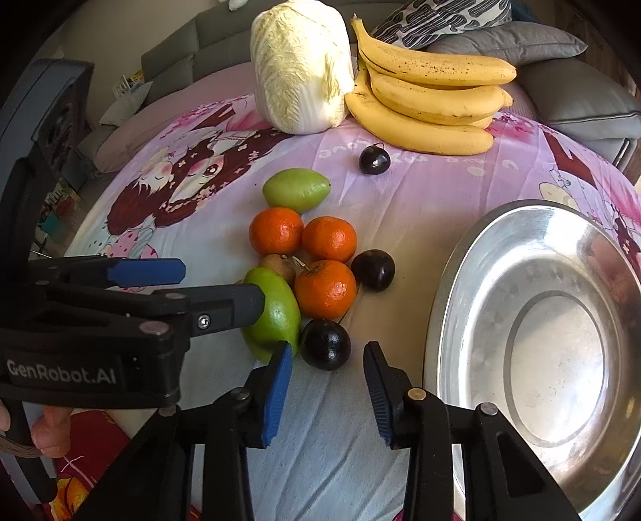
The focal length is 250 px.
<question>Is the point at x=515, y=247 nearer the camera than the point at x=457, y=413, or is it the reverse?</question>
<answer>I'd say the point at x=457, y=413.</answer>
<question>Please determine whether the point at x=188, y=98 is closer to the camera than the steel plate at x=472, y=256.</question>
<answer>No</answer>
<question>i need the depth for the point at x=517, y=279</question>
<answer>Depth: 138 millimetres.</answer>
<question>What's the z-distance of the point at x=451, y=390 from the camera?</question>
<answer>Depth: 111 millimetres.</answer>
